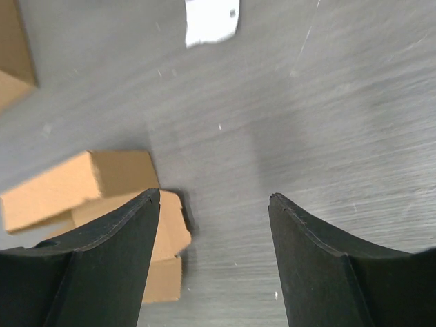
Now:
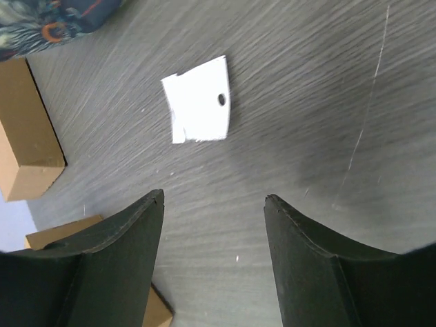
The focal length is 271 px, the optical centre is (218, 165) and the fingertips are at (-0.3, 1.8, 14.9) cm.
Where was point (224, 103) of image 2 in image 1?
[234, 15]
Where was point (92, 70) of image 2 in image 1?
out of view
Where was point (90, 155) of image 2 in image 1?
[77, 70]
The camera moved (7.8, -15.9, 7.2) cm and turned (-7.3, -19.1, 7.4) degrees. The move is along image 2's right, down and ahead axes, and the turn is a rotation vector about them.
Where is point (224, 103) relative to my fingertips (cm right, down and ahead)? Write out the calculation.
Match in image 1: (234, 15)
Lens distortion: small
With the camera's turn undone = (234, 15) rotated by (7.3, 19.1, -7.4) degrees = (310, -54)
Parallax in y = -54 - 103 = -157 px
Pixels from centre = -54 - 165 = -219 px
Depth = (focal length * move down - pixels from centre * move ahead) / parallax = (271 * (-15.9) - (-219) * 7.2) / (-157) = (-4308.9 - (-1576.8)) / (-157) = -2732.1 / (-157) = 17.4 cm
Right of the camera = (x - centre x) * depth / focal length = (224 - 218) * 17.4 / 271 = 0.4 cm
Down from the camera = (y - centre y) * depth / focal length = (103 - 165) * 17.4 / 271 = -4.0 cm
From the fingertips = (right, down, depth) - fingertips = (0.4, -4.0, 17.4) - (-0.3, 1.8, 14.9) = (0.7, -5.8, 2.5) cm
Would closing now pinch that exact spot? no
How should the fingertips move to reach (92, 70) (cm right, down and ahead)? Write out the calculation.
Match in image 1: out of view, so can't triangulate
Depth ~ 29.3 cm
Right of the camera ~ -13.8 cm
Down from the camera ~ -10.3 cm
From the fingertips = (right, down, depth) - fingertips = (-13.8, -10.3, 29.3) - (-0.3, 1.8, 14.9) = (-13.5, -12.1, 14.4) cm
Would closing now pinch that exact spot? no
